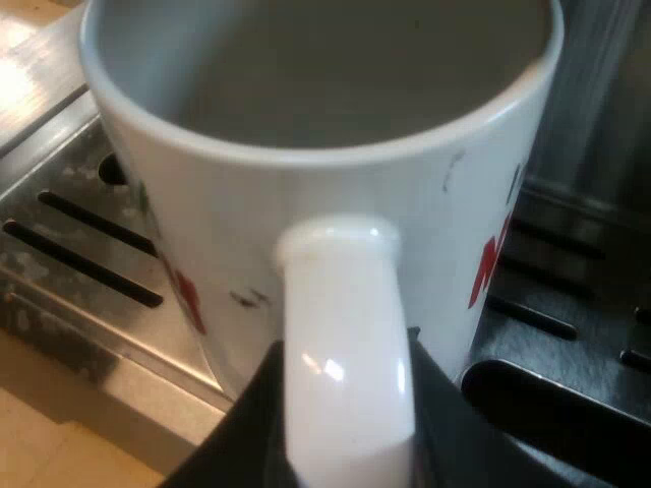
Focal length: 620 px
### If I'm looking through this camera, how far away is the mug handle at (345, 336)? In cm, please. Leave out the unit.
8.4

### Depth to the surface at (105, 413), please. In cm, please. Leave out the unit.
17.3

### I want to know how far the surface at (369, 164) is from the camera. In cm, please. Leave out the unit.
8.8

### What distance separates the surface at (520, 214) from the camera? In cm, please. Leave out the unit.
20.5

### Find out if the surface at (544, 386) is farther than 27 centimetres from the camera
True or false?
False

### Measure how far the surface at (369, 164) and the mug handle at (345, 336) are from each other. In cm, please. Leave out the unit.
2.4

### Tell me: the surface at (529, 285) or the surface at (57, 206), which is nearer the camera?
surface at (529, 285)

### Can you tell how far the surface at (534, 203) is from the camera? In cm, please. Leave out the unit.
20.7

